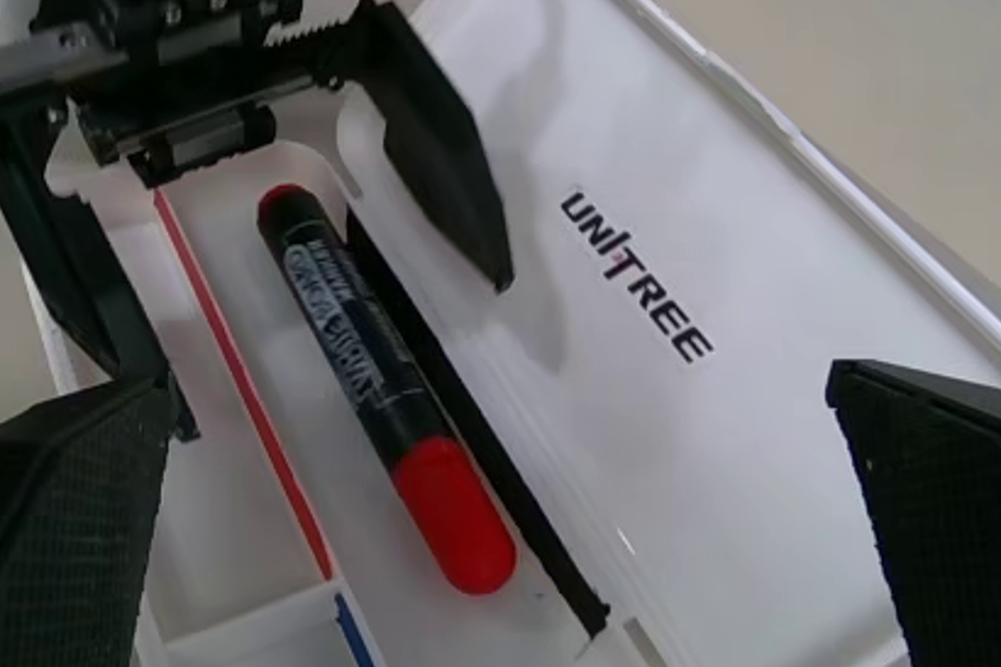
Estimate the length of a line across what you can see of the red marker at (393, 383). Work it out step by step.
Real size ≈ 1.8 cm
Opposite edges: (353, 406), (419, 370)
Size in pixels = √((419 - 353)² + (406 - 370)²) = 75 px
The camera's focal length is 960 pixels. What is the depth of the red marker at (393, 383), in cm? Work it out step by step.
Depth = focal length · real size / size in pixels = 960 · 1.8 / 75 = 23.0 cm
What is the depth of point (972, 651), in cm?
7.6
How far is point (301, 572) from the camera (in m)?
0.222
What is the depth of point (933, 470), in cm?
8.3
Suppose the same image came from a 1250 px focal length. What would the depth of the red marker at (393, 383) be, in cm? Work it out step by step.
Depth = focal length · real size / size in pixels = 1250 · 1.8 / 75 = 30.0 cm
